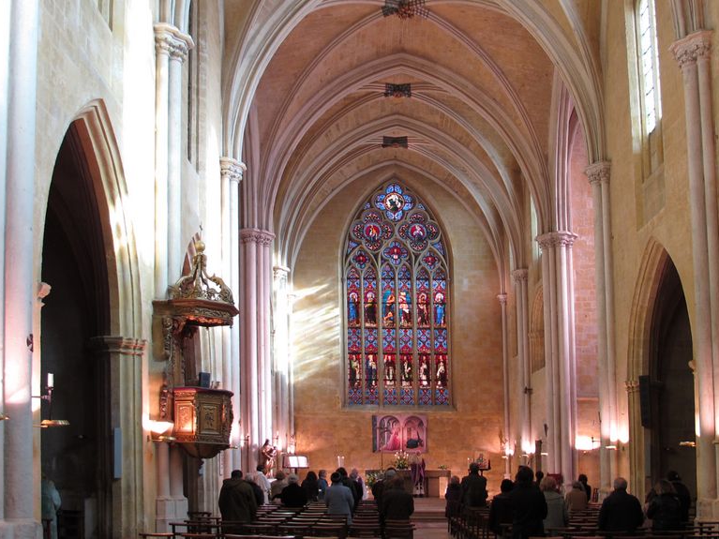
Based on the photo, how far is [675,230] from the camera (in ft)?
60.2

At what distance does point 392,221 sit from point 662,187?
73.7 ft

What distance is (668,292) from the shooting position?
20.6 m

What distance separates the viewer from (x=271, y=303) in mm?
35108

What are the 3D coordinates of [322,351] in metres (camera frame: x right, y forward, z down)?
(-1.26, 40.15, 2.81)

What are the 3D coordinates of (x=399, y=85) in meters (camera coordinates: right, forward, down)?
(1.15, 33.11, -5.22)

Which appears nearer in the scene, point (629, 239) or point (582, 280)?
point (629, 239)

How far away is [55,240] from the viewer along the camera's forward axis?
56.0 feet

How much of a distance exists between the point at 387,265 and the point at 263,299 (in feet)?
36.4

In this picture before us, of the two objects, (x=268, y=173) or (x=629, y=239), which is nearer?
(x=629, y=239)

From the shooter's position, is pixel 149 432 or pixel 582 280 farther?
pixel 582 280

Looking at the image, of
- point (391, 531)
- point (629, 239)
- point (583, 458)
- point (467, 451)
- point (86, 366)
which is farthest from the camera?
point (467, 451)

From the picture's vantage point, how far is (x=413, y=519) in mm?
27639

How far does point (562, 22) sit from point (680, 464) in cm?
909

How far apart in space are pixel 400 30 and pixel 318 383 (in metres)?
14.4

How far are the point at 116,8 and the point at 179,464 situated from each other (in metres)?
6.26

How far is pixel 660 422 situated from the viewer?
2087cm

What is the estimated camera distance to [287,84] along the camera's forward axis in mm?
29767

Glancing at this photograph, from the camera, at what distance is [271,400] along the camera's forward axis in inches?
1287

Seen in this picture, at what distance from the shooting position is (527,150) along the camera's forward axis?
30.1m

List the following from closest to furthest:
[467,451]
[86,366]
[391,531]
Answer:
[391,531] < [86,366] < [467,451]

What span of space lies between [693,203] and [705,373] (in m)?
2.48

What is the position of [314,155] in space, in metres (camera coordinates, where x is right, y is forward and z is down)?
(-1.38, 35.78, -3.51)
